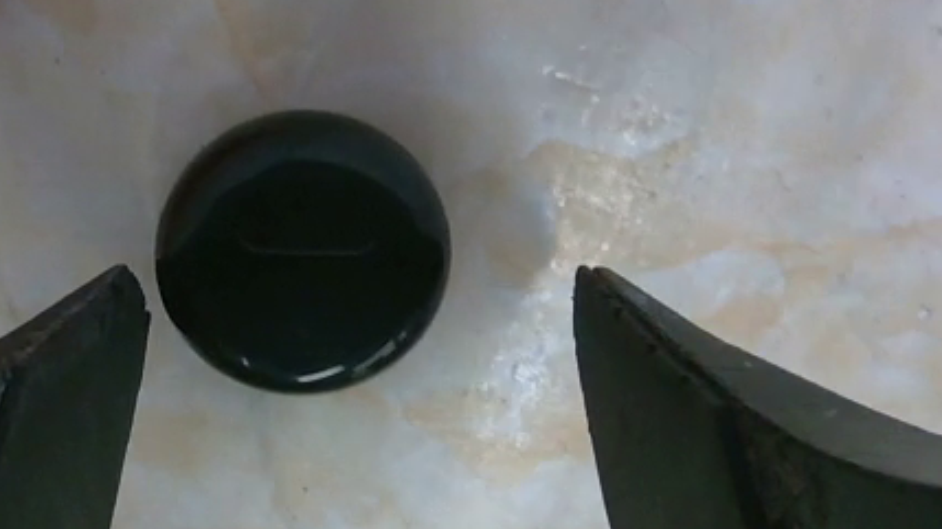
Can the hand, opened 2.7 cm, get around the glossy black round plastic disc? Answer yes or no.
No

